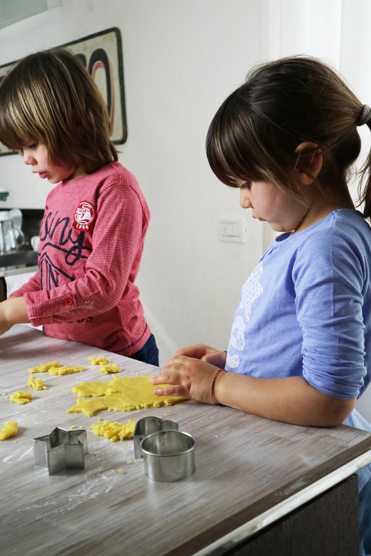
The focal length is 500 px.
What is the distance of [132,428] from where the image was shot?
695 millimetres

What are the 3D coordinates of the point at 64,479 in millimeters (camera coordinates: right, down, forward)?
(-145, 243, 597)

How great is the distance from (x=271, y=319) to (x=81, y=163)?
69 cm

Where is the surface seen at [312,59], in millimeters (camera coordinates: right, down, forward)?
(193, -331, 750)

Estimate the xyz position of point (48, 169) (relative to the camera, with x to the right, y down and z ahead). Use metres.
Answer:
(-0.33, -0.26, 1.20)

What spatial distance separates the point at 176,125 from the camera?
7.05 ft

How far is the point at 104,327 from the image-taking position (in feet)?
3.88

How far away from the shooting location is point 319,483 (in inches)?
22.2

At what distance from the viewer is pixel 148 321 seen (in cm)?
250

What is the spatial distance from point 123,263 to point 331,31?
101 cm

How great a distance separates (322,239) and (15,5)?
2.18m

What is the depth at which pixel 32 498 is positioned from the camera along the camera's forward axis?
560 mm

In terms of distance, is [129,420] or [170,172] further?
[170,172]

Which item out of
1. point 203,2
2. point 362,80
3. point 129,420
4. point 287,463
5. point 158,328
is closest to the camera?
point 287,463

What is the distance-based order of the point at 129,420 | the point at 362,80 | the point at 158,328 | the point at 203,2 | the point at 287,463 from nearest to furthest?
the point at 287,463
the point at 129,420
the point at 362,80
the point at 203,2
the point at 158,328

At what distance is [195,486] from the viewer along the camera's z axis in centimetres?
56

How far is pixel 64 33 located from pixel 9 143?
1.75 meters

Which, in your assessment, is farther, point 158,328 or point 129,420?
point 158,328

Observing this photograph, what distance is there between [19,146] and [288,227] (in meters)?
0.74

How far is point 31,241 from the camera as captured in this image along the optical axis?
9.09 feet

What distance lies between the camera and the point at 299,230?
775 mm

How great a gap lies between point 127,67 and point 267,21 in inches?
33.2

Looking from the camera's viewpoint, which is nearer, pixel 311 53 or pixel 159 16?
pixel 311 53
